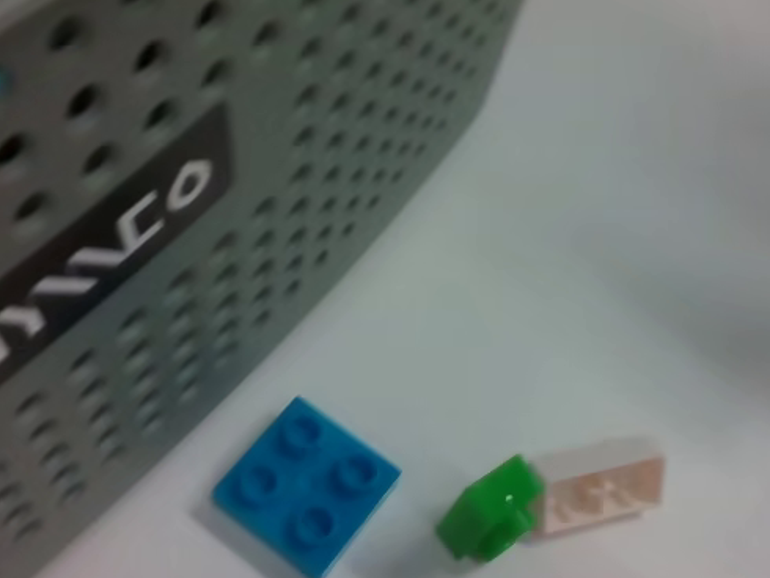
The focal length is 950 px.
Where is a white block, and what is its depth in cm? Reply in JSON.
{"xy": [602, 484], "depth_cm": 22.7}
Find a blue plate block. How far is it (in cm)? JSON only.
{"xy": [305, 487], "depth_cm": 21.7}
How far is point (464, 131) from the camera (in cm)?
26.8
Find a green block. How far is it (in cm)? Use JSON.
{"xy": [492, 508], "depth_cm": 19.9}
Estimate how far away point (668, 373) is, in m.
0.257
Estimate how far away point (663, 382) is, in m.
0.255
